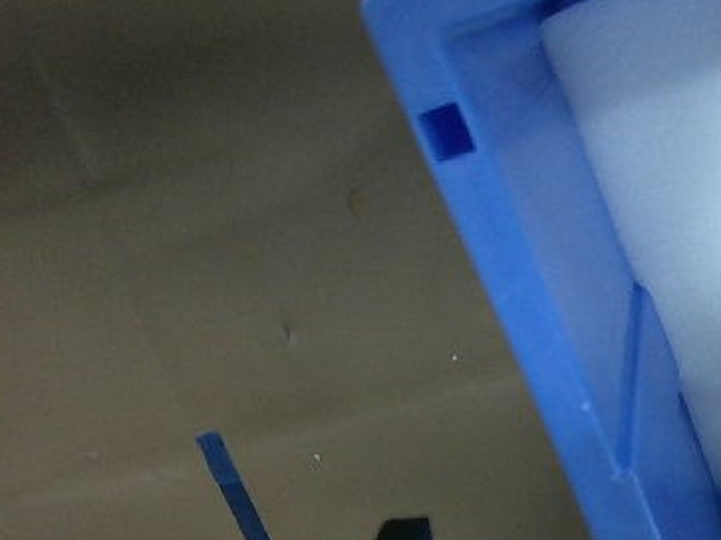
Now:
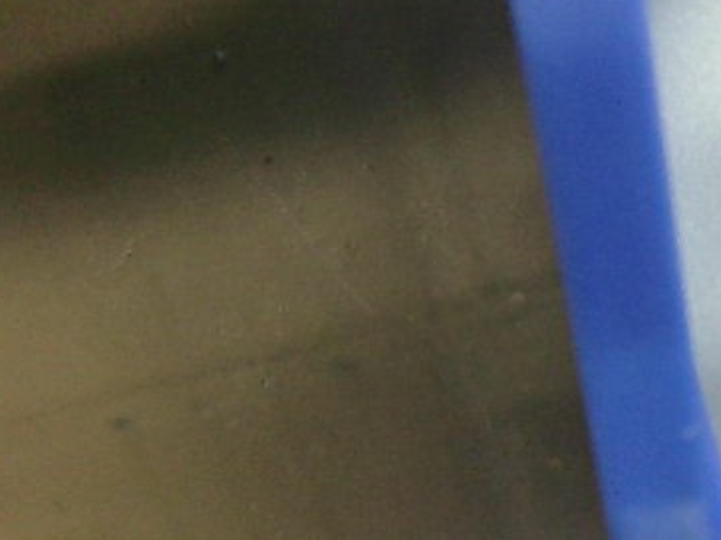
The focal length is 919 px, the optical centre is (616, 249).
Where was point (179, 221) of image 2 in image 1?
out of view
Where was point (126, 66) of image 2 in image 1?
out of view
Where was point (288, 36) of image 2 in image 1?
out of view
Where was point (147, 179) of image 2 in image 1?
out of view
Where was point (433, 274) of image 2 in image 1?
out of view
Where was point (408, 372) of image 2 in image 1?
out of view
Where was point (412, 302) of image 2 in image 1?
out of view
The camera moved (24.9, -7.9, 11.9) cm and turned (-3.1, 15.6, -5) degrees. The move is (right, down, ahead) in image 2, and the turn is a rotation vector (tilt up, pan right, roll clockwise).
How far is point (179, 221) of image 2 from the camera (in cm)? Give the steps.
Match in image 1: out of view, so can't triangulate
Estimated depth ~ 21.2 cm
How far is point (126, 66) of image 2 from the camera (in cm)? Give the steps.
Match in image 1: out of view, so can't triangulate
Estimated depth ~ 19.9 cm
